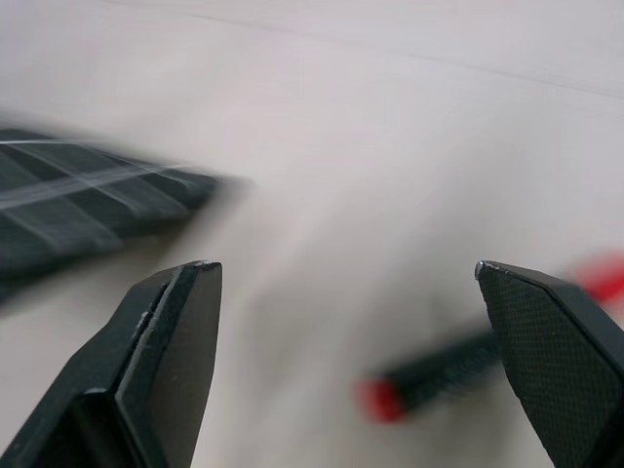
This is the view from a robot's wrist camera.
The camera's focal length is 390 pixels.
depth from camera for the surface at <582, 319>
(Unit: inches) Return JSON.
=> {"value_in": 2.5}
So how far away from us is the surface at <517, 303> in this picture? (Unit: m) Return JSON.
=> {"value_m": 0.082}
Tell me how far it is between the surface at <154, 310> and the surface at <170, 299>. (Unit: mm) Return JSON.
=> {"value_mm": 4}
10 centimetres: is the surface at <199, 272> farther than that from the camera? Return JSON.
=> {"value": false}
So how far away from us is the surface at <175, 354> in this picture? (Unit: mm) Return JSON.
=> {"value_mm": 63}
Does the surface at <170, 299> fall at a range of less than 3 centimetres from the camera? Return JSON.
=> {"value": false}
